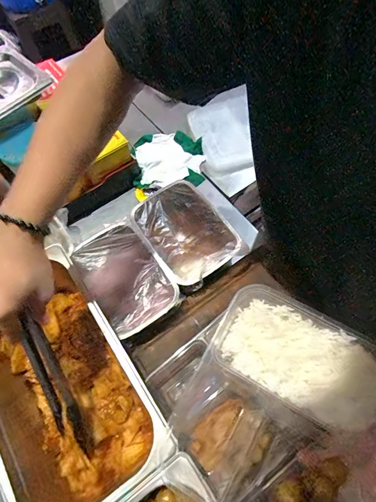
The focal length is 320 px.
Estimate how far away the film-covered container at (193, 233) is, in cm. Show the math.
Edges: (155, 192), (213, 272)
True size ≈ 17.4 cm
Size in the image = √((213 − 155)² + (272 − 192)²) = 99 px
Distance from the camera = focal length × true size ÷ size in the image = 320 × 17.4 ÷ 99 = 56.2 cm
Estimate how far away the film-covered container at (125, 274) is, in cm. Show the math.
Edges: (89, 237), (154, 322)
True size ≈ 17.6 cm
Size in the image = √((154 − 89)² + (322 − 237)²) = 107 px
Distance from the camera = focal length × true size ÷ size in the image = 320 × 17.6 ÷ 107 = 52.6 cm
